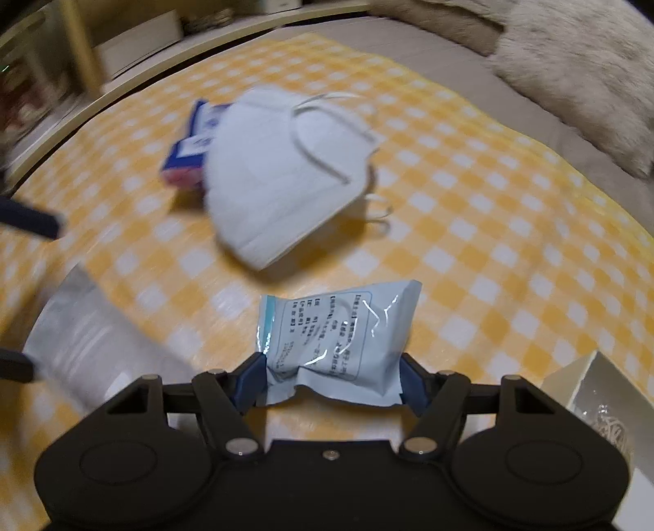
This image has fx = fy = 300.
far object the spot at (344, 372) vs the spot at (109, 323): The spot at (109, 323).
far object the spot at (169, 499) vs the spot at (495, 206): The spot at (495, 206).
far object the spot at (79, 342) vs the spot at (119, 143): The spot at (119, 143).
viewer distance to the spot at (87, 265): 17.6 cm.
3D distance between the spot at (87, 265) and the spot at (344, 372): 20.7 cm.
